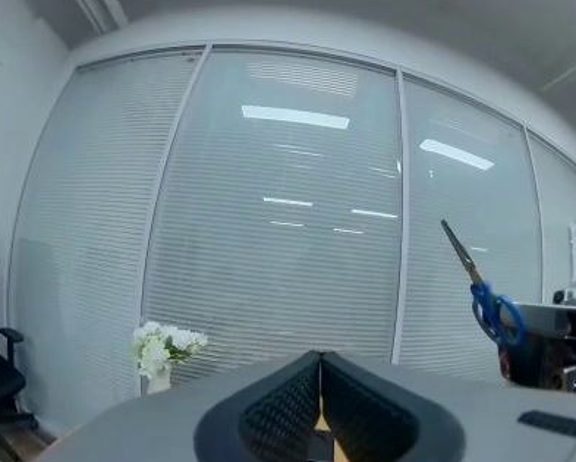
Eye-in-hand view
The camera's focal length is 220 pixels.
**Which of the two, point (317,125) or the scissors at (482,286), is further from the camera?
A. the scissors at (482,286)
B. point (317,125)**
B.

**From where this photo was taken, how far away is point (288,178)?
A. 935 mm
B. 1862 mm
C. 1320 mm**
A.

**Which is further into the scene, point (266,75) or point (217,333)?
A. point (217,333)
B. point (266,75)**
B.

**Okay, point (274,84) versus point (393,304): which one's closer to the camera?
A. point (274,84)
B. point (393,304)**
B.

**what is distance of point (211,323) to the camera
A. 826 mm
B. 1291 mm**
A.

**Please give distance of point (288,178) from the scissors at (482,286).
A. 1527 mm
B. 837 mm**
B.

